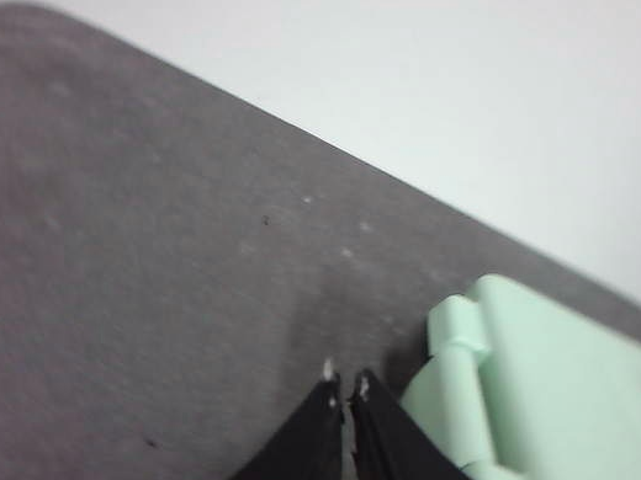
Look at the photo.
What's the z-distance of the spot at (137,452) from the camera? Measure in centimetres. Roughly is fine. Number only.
24
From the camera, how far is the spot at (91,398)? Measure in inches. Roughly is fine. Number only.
10
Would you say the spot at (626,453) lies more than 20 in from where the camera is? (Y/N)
N
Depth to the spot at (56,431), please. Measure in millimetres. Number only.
235
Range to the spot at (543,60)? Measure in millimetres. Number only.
654
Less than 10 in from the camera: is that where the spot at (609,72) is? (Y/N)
N
